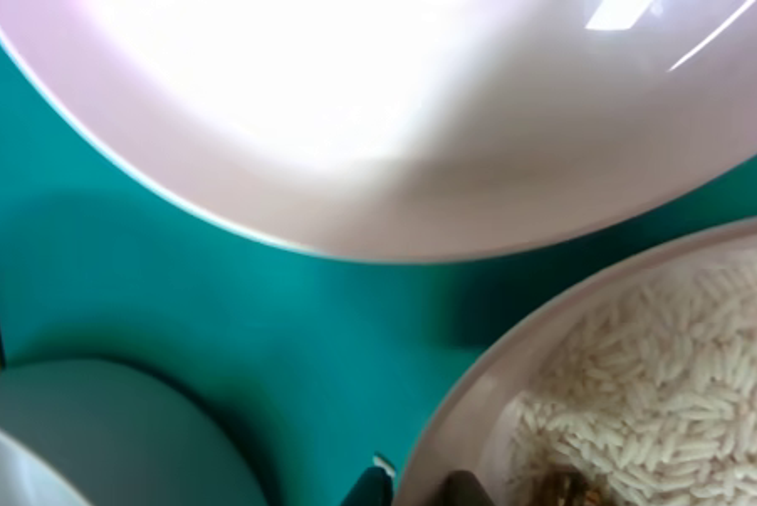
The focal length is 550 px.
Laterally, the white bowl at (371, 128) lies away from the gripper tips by 0.4 inches to the left.
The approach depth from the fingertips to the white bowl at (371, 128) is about 1.6 inches.
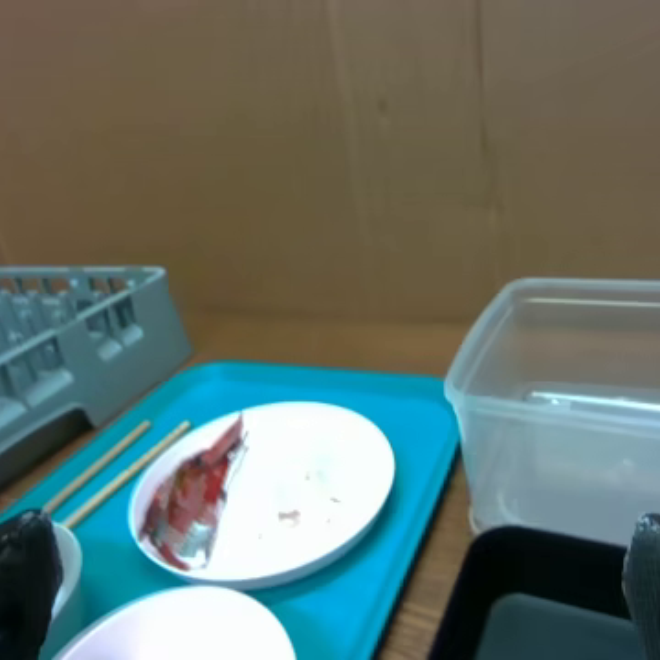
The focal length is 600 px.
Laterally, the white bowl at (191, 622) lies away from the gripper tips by 3.0 inches to the left.
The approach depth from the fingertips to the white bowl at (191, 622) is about 5.6 inches.
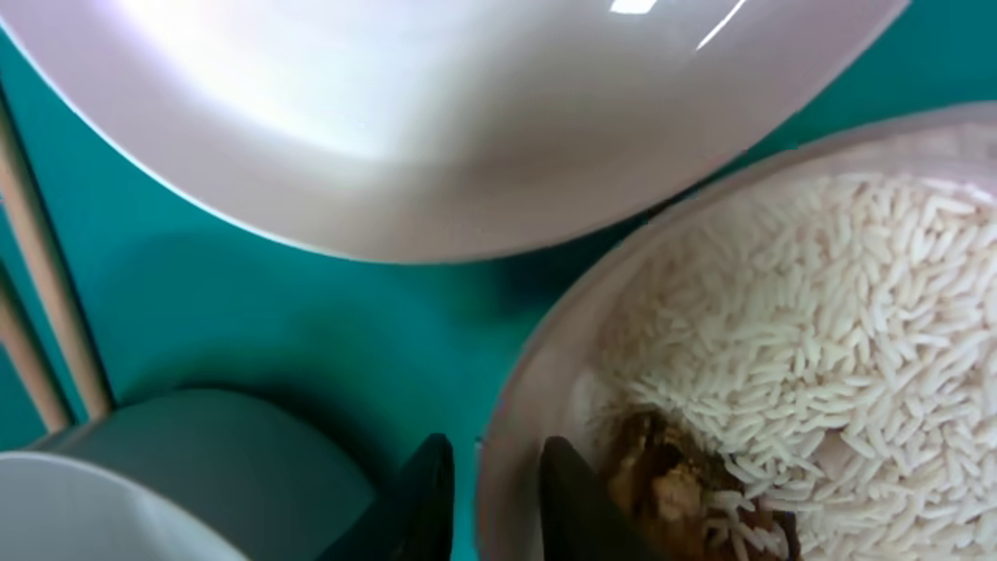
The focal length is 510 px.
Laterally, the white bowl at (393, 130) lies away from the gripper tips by 0.9 inches to the left.
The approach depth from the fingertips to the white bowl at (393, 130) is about 1.7 inches.
